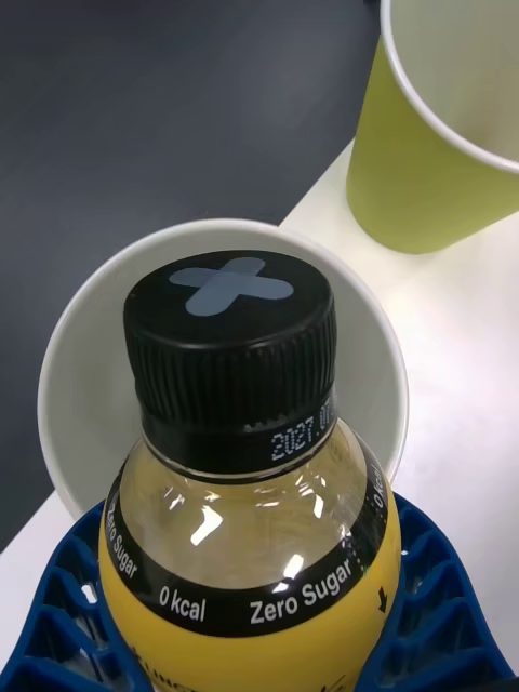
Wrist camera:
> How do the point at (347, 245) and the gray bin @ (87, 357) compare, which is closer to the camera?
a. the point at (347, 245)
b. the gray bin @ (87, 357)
b. the gray bin @ (87, 357)
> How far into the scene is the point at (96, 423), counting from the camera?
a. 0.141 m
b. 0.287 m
b. 0.287 m
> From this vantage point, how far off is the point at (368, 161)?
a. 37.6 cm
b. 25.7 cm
a. 37.6 cm
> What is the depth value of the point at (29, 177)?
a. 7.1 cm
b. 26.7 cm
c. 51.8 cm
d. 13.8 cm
c. 51.8 cm
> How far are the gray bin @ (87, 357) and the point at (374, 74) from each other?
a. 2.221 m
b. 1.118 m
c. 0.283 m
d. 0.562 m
c. 0.283 m
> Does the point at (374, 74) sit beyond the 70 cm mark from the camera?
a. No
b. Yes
a. No
